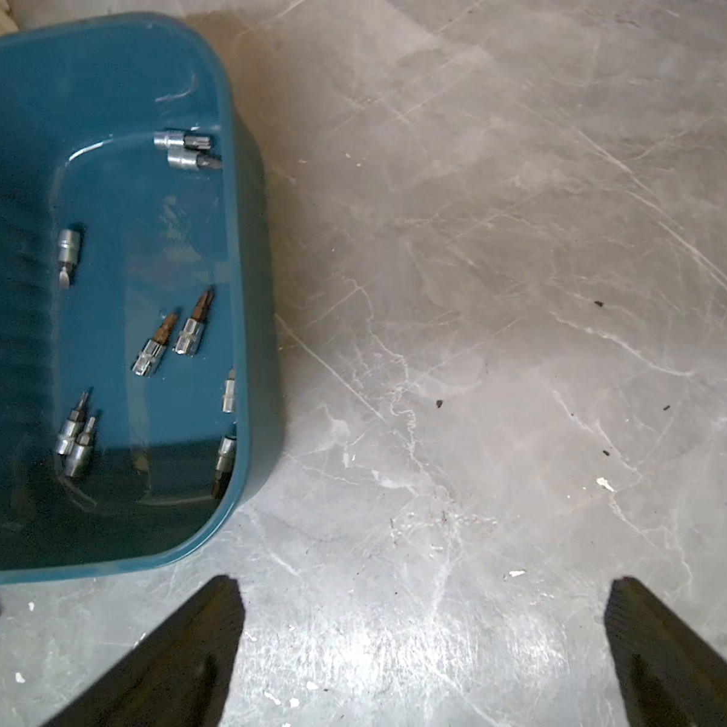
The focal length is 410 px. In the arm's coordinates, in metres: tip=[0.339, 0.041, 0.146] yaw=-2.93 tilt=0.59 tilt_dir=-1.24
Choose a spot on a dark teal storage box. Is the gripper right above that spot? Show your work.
Dark teal storage box: pixel (38, 117)
Where the gripper would land: (436, 491)
Error right in the image ≈ -0.227 m
Error up in the image ≈ 0.197 m
Image right, in the arm's axes = (cos(yaw), sin(yaw)) = (cos(-2.93), sin(-2.93)) = (-0.978, -0.210)
Image up, in the arm's axes = (-sin(yaw), cos(yaw)) = (0.210, -0.978)
Move = error right * image right + error up * image up = -0.227 * (-0.978, -0.210) + 0.197 * (0.210, -0.978) = (0.263, -0.145) m
Target = tip + move = (0.339, 0.041) + (0.263, -0.145) = (0.602, -0.104) m
Distance to move = sqrt(0.263^2 + (-0.145)^2) = 0.300 m
Lined up (within 0.02 m)? 0.300 >= 0.02, so no
